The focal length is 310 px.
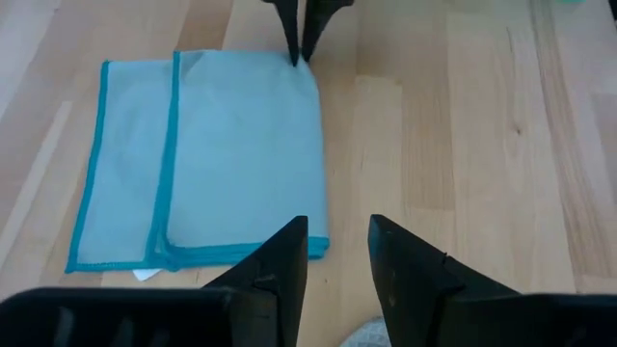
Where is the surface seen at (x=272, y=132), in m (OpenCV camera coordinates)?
(-0.037, -0.042, 0.295)

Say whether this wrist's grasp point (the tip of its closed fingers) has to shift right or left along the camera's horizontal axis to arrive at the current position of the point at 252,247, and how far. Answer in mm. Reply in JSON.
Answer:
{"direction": "left", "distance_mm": 59}

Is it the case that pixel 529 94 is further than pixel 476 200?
Yes

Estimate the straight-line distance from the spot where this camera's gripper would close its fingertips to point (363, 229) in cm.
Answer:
16.1

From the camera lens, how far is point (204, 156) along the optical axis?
286 millimetres

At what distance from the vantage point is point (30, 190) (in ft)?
0.89

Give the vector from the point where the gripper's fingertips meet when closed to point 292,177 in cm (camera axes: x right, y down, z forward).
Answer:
(-2.7, -1.8, 17.0)

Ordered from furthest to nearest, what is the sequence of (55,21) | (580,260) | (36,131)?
(55,21) > (36,131) > (580,260)

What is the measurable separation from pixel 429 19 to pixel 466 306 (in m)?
0.37

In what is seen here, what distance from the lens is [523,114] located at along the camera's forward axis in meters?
0.31

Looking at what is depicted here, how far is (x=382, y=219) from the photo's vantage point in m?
0.10

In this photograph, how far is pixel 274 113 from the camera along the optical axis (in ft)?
0.99

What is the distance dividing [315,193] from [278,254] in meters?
0.20

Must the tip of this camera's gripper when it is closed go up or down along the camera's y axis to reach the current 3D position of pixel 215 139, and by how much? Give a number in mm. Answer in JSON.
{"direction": "up", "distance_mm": 54}

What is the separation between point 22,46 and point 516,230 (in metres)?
0.52

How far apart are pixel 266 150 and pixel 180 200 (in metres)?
0.09

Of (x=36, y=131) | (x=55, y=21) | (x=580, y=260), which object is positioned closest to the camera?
(x=580, y=260)

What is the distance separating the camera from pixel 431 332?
62 mm

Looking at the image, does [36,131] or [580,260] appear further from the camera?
[36,131]

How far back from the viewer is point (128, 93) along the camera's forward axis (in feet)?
1.01

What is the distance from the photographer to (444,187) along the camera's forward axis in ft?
0.91

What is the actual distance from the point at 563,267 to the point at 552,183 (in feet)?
0.24

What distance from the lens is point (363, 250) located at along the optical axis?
259 mm

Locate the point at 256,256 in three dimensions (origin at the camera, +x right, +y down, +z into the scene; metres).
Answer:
(-0.013, 0.019, 0.073)

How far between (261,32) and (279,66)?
52mm

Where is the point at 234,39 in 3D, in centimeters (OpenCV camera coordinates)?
(-8.2, -14.9, 33.5)
